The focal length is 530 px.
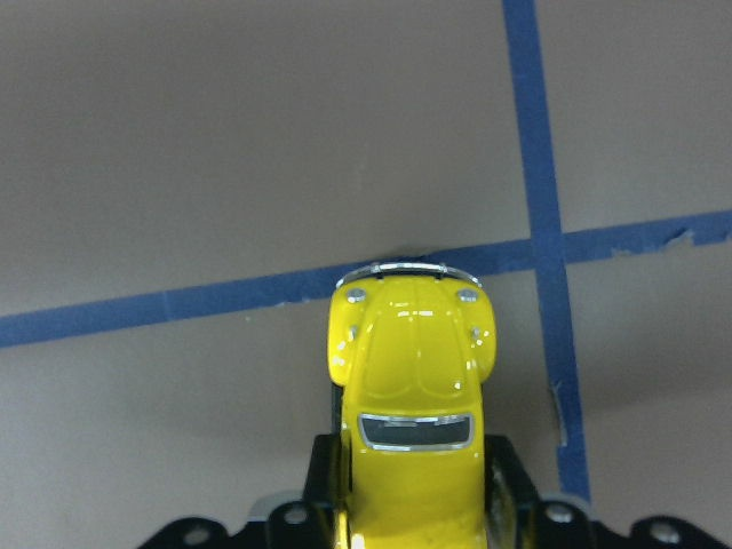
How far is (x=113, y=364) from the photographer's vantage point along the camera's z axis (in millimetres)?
170

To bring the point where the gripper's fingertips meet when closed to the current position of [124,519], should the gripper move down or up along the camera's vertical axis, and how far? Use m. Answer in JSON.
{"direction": "down", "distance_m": 0.023}

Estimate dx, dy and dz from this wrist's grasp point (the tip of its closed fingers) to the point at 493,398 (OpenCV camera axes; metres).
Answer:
(0.028, -0.018, 0.014)

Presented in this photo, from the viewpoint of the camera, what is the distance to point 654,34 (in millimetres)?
163

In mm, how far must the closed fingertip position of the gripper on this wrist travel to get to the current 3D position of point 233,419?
59

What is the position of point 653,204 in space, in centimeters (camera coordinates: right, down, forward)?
(9.1, -2.3, 16.9)

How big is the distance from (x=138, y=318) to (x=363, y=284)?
0.250 feet

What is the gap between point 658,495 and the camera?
179 mm

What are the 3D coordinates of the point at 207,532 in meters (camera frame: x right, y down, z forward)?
(-0.030, 0.048, 0.099)

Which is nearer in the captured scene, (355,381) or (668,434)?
(355,381)

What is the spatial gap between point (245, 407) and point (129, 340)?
4.3 centimetres

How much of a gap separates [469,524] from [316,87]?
12.7 centimetres

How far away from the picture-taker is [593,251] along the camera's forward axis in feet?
0.557

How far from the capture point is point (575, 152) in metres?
0.167

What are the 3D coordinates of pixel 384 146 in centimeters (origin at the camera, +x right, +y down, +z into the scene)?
(0.5, -4.0, 16.5)

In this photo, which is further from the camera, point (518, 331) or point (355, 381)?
point (518, 331)

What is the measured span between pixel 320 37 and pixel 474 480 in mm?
133

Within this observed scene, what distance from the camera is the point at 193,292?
0.168 meters

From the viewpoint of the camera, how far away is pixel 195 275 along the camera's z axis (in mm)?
168

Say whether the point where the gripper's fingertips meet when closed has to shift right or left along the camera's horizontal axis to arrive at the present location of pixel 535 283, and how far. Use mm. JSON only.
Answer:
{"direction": "right", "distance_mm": 41}

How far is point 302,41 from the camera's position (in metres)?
0.161

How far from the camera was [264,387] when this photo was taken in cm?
17.2

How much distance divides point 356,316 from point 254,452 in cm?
6.7

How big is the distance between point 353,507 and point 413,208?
88mm
